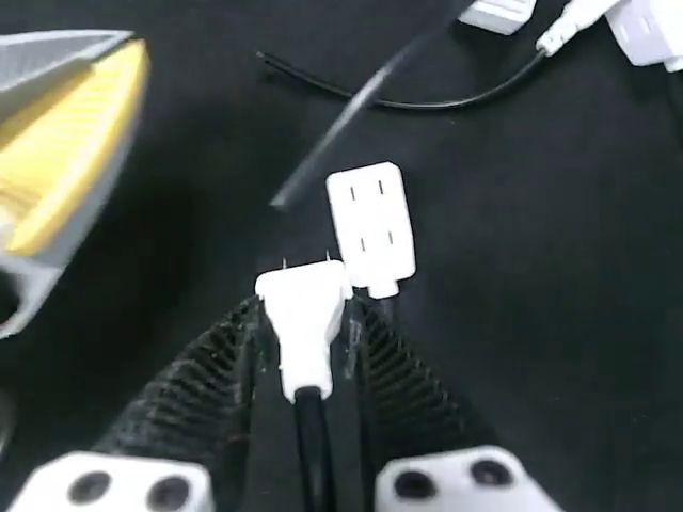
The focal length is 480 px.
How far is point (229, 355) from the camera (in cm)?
10.9
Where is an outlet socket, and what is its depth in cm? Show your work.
Position in the image: (370, 223)
Edges: (361, 167), (386, 297)
Size in pixels = sqrt((386 - 361)**2 + (297 - 167)**2) = 132 px
Real size ~ 5.7 cm
Distance = focal length * real size / size in pixels = 480 * 5.7 / 132 = 20.7 cm
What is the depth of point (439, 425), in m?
0.087
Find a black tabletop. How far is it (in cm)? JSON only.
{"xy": [554, 353], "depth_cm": 23.4}
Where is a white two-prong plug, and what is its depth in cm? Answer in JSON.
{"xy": [303, 320], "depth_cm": 12.5}
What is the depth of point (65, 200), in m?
0.127
